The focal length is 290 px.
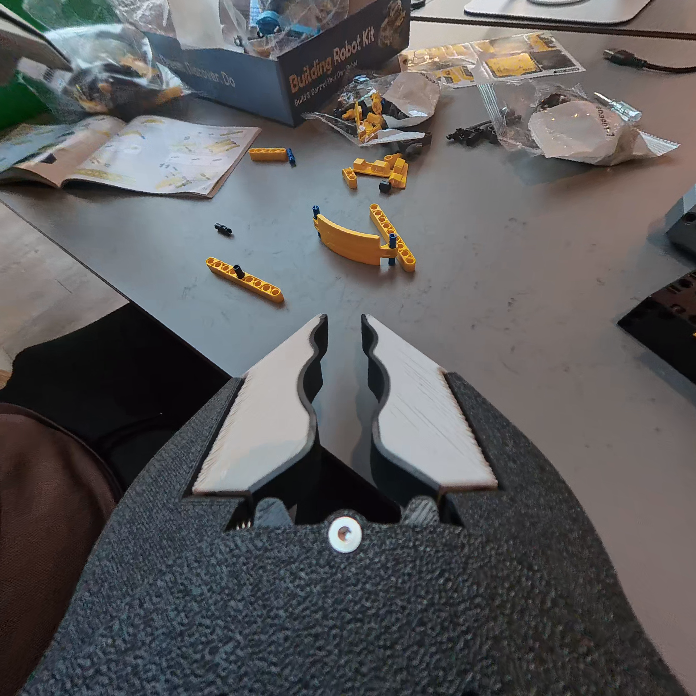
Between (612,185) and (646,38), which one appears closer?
(612,185)

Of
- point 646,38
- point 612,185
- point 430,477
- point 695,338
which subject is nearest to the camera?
point 430,477

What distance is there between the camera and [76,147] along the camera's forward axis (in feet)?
1.07

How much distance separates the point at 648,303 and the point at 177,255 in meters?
0.31

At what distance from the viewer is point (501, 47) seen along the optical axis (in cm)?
36.9

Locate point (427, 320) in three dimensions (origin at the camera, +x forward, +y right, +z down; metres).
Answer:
(0.182, 0.049, -0.017)

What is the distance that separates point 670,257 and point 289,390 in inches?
9.89

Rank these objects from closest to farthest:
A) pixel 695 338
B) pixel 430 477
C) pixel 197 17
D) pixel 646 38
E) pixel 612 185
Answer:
pixel 430 477 → pixel 695 338 → pixel 612 185 → pixel 197 17 → pixel 646 38

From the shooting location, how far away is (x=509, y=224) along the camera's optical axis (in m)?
0.21

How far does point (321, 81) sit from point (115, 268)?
11.29 inches

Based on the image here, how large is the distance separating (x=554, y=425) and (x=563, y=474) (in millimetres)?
22

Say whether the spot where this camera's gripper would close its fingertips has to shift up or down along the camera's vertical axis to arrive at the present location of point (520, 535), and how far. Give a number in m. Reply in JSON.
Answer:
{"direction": "down", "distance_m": 0.050}

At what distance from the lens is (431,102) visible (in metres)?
0.27

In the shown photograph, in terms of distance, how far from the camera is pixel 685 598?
0.11 metres

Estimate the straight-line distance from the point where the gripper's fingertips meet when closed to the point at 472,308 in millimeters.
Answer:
84

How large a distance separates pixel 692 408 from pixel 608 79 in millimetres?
364

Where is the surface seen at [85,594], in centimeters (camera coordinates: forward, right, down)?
(4.8, -4.3, 4.0)

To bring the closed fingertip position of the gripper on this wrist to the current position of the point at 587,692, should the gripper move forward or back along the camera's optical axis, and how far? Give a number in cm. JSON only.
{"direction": "back", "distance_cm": 11.6}

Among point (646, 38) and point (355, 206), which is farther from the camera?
point (646, 38)

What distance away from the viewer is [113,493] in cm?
22.9

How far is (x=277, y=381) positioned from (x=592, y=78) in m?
0.46

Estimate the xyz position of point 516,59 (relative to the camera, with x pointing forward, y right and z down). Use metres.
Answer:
(0.349, 0.201, -0.345)

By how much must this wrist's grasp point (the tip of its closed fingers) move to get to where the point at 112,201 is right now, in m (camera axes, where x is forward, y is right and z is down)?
(0.135, -0.232, -0.130)

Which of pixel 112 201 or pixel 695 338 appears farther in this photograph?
pixel 112 201

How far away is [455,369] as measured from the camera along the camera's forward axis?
16.3 centimetres

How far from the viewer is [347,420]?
15.6 cm

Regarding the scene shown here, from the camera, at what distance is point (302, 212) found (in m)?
0.25
